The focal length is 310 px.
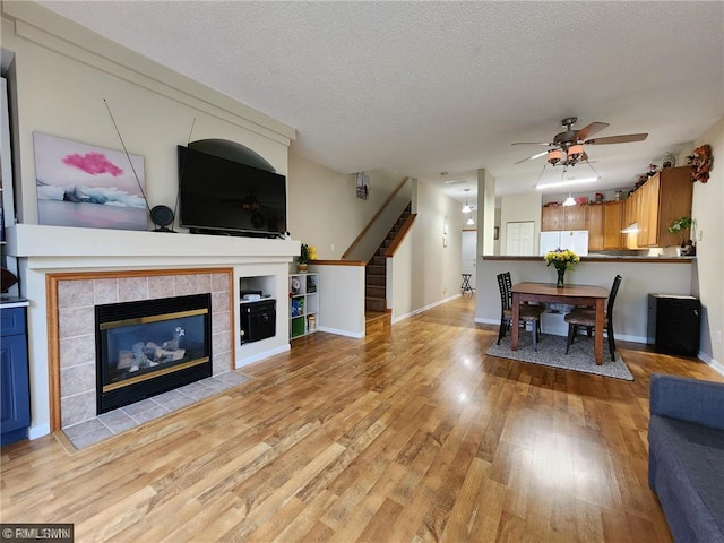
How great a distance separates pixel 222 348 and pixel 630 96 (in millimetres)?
4592

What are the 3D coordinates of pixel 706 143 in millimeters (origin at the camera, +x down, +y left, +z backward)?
(-1507, -4042, -3605)

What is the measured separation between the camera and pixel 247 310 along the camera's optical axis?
3338 mm

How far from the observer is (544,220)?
734cm

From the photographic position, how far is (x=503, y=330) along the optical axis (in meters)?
4.19

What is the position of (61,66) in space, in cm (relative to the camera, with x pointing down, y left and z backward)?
(-140, 205, -209)

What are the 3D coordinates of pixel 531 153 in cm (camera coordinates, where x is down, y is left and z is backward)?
(-173, -248, -451)

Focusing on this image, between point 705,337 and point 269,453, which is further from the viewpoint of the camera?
point 705,337

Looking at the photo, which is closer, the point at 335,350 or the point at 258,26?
the point at 258,26

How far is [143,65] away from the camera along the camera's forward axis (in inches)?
93.9

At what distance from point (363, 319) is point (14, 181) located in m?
3.63

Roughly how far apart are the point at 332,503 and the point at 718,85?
4.39 m

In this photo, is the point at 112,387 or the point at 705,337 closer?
the point at 112,387

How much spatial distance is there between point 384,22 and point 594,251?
7257 mm

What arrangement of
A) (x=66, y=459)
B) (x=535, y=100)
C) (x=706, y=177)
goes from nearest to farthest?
(x=66, y=459) → (x=535, y=100) → (x=706, y=177)

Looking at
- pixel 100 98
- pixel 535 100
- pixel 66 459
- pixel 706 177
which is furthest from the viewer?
pixel 706 177

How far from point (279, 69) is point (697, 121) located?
176 inches

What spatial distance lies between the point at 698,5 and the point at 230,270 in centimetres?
392

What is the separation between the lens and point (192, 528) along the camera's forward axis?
1.37 meters

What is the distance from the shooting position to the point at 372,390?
275 cm

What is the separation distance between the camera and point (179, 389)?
8.84ft

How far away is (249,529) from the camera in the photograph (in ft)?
4.49

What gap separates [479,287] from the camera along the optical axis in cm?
560
